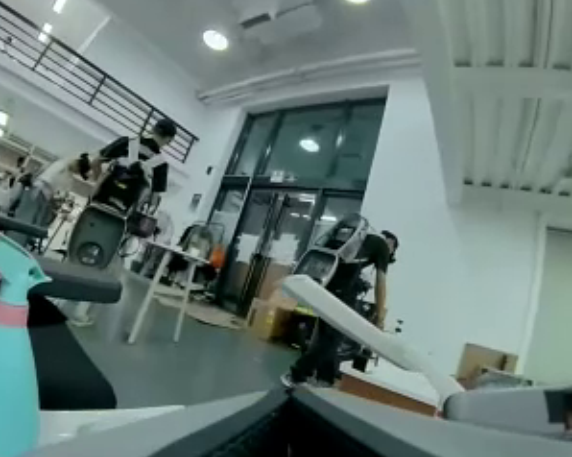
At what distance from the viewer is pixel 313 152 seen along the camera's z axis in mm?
5264

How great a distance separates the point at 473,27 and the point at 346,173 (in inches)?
128.90

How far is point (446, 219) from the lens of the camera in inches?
134.29

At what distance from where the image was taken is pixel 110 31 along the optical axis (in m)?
4.783

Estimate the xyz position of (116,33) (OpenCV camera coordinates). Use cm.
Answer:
(-344.4, -401.7, 487.9)

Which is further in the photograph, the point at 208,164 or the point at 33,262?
the point at 208,164

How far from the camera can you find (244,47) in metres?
5.531

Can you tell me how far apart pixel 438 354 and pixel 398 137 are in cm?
308.8

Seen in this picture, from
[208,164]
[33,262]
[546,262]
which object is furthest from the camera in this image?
[208,164]

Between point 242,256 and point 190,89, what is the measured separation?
431.4 centimetres

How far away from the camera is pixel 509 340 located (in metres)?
2.569

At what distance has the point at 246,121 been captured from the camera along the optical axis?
652.5 cm

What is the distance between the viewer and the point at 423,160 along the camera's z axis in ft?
12.534

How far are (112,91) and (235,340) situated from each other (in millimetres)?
5314

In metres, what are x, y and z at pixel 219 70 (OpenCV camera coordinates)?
(-1.554, -3.741, 6.348)

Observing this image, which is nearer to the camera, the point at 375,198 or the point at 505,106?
the point at 505,106

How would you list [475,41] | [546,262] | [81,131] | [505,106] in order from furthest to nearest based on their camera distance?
[81,131]
[546,262]
[505,106]
[475,41]

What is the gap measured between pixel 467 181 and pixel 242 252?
3.855 m

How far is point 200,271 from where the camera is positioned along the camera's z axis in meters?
5.594

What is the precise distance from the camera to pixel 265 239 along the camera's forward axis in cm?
517.4

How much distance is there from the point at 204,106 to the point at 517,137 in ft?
21.664

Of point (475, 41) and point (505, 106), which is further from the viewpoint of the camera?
point (505, 106)

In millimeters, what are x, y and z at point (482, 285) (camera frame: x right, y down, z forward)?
(2288, 635, 2940)
